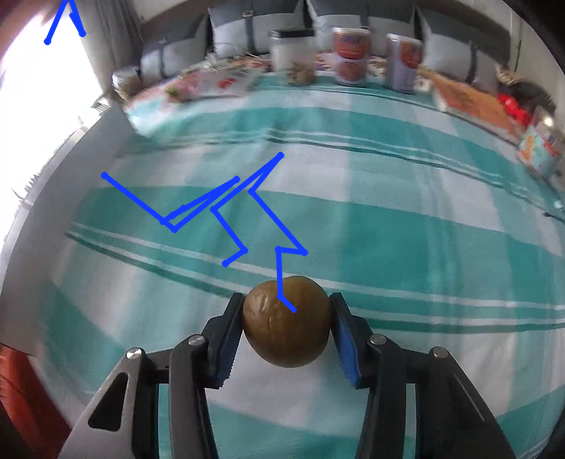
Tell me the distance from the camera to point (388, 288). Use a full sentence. The camera's distance to point (388, 288) comes out to 13.7 centimeters.
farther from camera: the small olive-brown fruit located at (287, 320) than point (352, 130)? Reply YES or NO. NO.
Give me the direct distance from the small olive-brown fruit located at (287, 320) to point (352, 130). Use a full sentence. The Euclidean distance from the small olive-brown fruit located at (287, 320) to point (352, 130) measures 23.6 centimeters.
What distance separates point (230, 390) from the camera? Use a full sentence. In this image, the depth of point (230, 390) is roughly 11.3 centimeters.
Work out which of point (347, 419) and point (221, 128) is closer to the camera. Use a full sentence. In the comparison between point (347, 419) and point (221, 128), the closer to the camera is point (347, 419).
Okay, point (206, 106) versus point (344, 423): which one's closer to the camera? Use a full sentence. The nearer to the camera, of point (206, 106) and point (344, 423), is point (344, 423).
